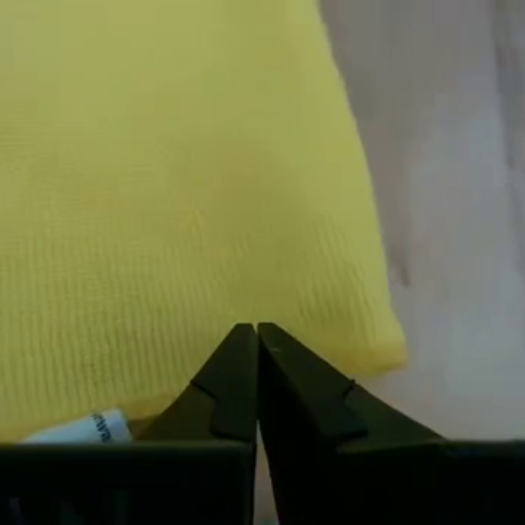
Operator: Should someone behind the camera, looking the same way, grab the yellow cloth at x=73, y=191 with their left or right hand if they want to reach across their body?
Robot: Right
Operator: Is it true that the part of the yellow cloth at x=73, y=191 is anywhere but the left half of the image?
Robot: No
